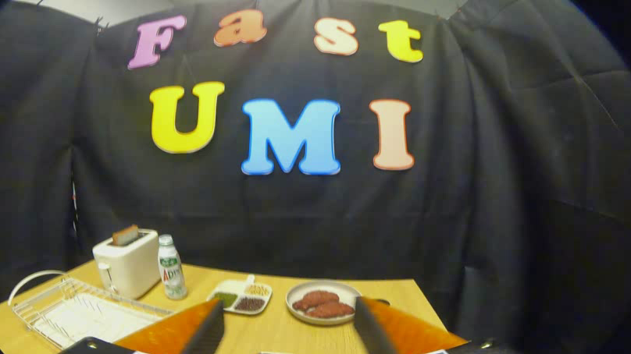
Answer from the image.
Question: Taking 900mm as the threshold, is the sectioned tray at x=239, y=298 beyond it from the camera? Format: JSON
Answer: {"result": false}

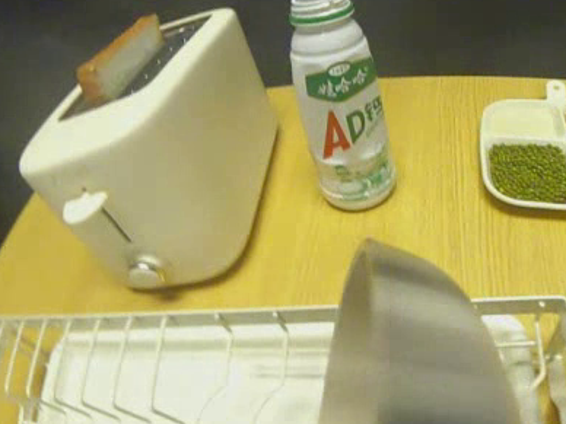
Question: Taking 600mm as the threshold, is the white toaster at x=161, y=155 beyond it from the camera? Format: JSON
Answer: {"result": false}

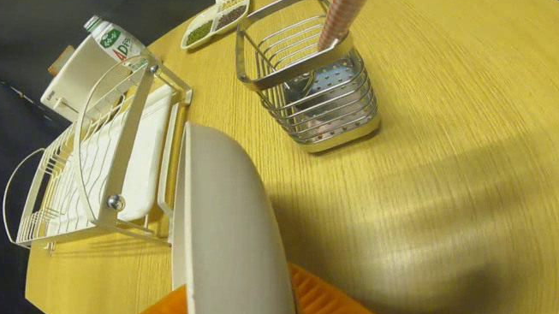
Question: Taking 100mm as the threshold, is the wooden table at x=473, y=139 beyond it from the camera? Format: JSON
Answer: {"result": true}

